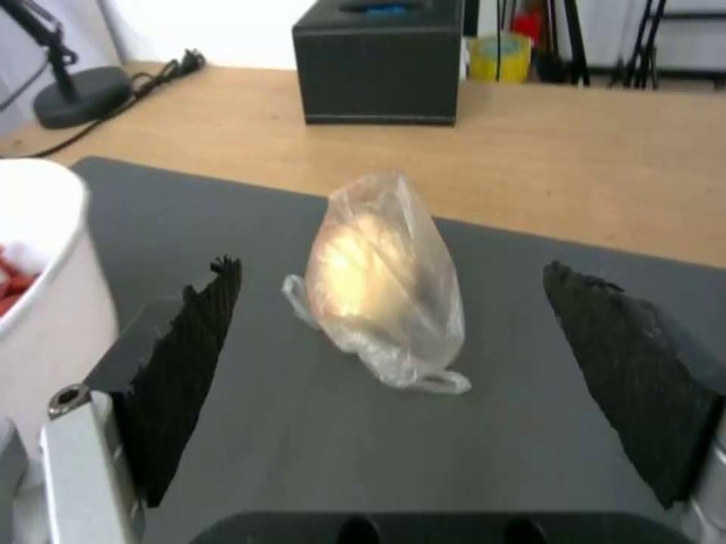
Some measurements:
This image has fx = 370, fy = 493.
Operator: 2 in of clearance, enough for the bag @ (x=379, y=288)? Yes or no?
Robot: No.
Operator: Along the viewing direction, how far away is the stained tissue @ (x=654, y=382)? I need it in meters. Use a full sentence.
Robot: Relative to the camera, the stained tissue @ (x=654, y=382) sits at a depth of 0.083 m.
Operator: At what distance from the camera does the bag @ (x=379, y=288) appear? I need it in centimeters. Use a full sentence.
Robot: Looking through the camera, the bag @ (x=379, y=288) is about 22.9 cm away.
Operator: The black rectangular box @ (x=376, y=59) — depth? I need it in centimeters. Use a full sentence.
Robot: Seen from the camera, the black rectangular box @ (x=376, y=59) lies at a depth of 43.2 cm.
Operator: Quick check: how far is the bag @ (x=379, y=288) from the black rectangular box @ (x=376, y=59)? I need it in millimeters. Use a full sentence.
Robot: Going straight from the bag @ (x=379, y=288) to the black rectangular box @ (x=376, y=59) covers 281 mm.
